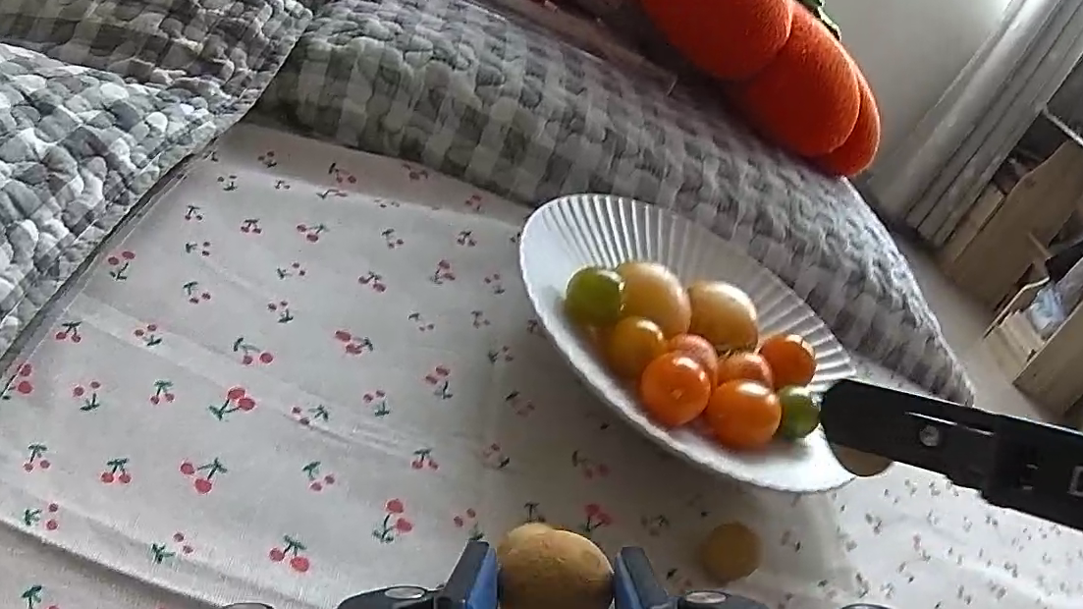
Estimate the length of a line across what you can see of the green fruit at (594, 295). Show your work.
Actual size ≈ 2.8 cm
Edge pixels: (594, 266), (594, 326)
Size in the image = 326 - 266 = 60 px
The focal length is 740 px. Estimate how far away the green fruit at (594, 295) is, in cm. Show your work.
Distance from the camera = focal length · actual size / size in the image = 740 · 2.8 / 60 = 34.5 cm
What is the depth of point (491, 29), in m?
0.465
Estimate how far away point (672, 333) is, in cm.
35.8
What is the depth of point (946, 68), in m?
2.072
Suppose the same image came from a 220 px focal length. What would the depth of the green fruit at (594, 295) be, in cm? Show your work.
Distance from the camera = focal length · actual size / size in the image = 220 · 2.8 / 60 = 10.3 cm
